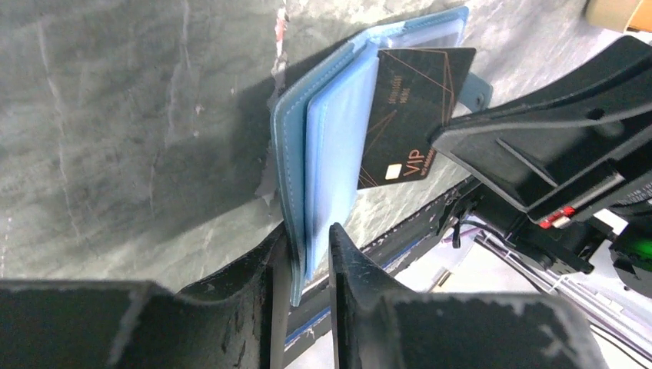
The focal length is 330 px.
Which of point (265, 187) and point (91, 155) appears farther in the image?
point (265, 187)

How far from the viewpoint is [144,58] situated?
0.294ft

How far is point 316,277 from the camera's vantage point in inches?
10.12

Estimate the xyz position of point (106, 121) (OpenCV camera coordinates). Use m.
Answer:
(-0.061, -0.018, 0.092)

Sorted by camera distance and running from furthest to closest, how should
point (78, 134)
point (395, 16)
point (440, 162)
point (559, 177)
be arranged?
point (440, 162)
point (559, 177)
point (395, 16)
point (78, 134)

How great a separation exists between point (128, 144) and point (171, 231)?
4.3 cm

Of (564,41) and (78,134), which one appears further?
(564,41)

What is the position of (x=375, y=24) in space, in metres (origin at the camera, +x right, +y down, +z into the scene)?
(0.022, -0.071, 0.145)

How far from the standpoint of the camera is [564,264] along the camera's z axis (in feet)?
1.236

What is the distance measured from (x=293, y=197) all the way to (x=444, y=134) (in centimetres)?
10.3

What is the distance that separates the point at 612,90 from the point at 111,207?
0.234m

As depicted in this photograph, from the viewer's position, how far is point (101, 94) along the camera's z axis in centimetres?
8.7

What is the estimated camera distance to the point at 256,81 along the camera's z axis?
119mm

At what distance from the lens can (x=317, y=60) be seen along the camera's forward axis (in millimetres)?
133

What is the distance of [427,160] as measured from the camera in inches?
7.93

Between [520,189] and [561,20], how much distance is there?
227 mm

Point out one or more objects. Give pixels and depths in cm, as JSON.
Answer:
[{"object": "black credit card", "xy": [415, 115], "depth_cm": 17.6}]

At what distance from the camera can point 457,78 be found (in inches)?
6.49
